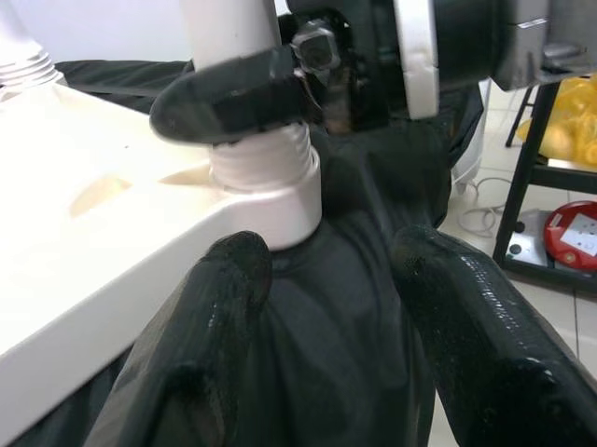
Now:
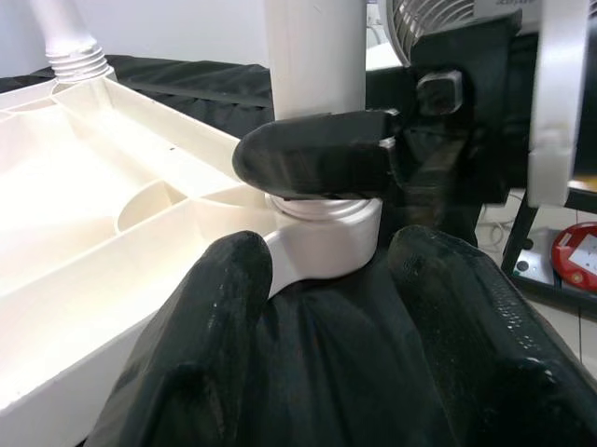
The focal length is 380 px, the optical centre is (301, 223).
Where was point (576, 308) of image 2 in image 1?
[571, 288]
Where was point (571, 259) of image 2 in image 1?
[563, 239]
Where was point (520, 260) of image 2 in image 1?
[512, 243]
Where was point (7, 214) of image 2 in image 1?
out of view
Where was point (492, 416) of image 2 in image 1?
on the gripper
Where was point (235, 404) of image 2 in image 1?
on the gripper
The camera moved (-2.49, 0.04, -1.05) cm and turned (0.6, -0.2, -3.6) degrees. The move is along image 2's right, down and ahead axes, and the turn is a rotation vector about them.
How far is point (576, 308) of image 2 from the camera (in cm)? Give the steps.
Same point in image 1: (571, 288)
Lens distortion: small
Corrected for the turn = (571, 288) rotated by (-0.6, 0.2, 3.6) degrees = (569, 309)
Parallax in x = 569 - 576 = -7 px, too small to triangulate
Depth ≈ 85.5 cm
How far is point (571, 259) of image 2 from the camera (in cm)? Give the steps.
Same point in image 1: (563, 239)
Lens distortion: small
Corrected for the turn = (563, 239) rotated by (-0.6, 0.2, 3.6) degrees = (563, 260)
Parallax in x = 563 - 571 = -8 px, too small to triangulate
Depth ≈ 82.4 cm
